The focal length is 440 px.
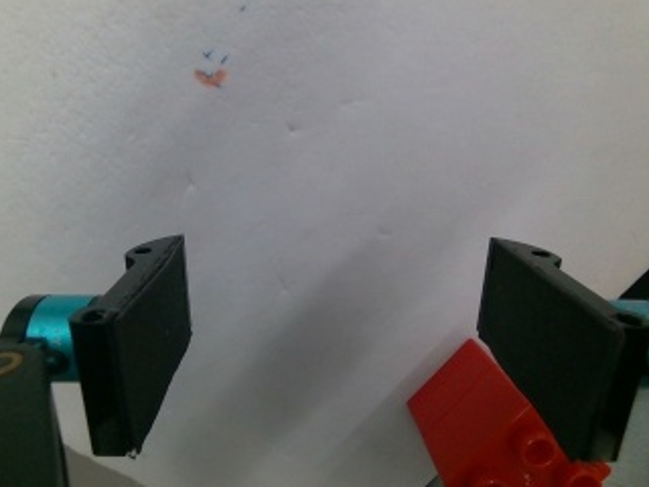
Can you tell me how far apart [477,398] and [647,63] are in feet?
0.37

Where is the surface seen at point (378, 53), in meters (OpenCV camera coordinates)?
(0.016, -0.057, 0.134)

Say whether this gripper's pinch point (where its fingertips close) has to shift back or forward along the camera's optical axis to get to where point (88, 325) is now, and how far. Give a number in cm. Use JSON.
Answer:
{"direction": "back", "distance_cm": 5.0}

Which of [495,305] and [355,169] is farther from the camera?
[355,169]

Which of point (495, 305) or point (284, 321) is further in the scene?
point (284, 321)

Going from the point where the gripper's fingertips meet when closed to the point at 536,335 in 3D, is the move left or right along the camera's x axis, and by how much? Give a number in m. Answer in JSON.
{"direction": "right", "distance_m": 0.038}

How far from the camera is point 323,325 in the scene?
0.15 meters

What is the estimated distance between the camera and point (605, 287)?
0.15m

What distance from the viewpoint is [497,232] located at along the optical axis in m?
0.14

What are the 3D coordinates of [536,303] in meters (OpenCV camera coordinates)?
(0.039, 0.011, 0.085)

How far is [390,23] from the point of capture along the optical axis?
13.3 centimetres

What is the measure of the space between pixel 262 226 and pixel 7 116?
0.09 metres

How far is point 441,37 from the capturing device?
5.29 inches

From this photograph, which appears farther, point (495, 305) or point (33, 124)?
point (33, 124)

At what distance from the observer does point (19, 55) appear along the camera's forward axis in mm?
129

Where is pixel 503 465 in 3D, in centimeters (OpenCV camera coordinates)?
(4.5, 5.6, 11.3)

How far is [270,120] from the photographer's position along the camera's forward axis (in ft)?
0.44

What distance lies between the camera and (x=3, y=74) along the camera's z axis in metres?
0.13

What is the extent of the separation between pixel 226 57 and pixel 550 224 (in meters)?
0.11

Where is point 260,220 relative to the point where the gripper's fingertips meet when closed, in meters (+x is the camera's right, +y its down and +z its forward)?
(-0.022, -0.015, 0.026)

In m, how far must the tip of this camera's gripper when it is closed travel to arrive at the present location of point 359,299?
0.04

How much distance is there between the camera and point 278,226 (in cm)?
14.1

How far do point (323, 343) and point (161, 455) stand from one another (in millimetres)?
71

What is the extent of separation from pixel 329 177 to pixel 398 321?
5.3 cm
